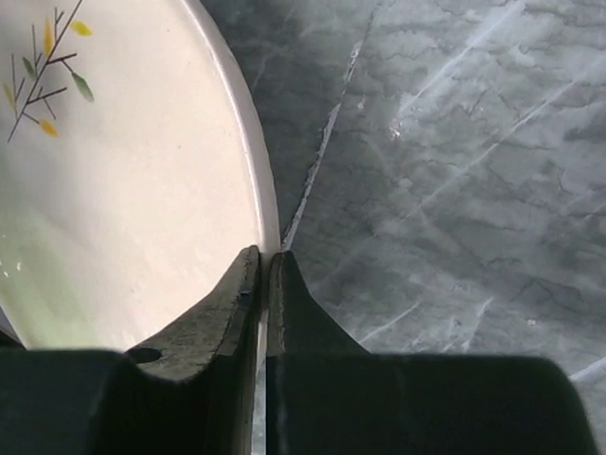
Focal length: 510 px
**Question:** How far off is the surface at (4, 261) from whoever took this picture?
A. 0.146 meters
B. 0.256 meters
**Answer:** B.

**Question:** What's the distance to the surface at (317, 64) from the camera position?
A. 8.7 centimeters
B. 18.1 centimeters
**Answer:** B.

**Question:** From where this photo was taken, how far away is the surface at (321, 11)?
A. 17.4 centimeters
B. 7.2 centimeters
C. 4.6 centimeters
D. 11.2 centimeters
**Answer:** A.

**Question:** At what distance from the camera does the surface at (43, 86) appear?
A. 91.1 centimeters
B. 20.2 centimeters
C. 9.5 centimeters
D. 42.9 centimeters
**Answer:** B.

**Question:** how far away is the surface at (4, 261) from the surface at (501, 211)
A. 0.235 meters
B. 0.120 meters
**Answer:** A.

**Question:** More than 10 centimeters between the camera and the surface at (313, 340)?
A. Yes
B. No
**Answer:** B.

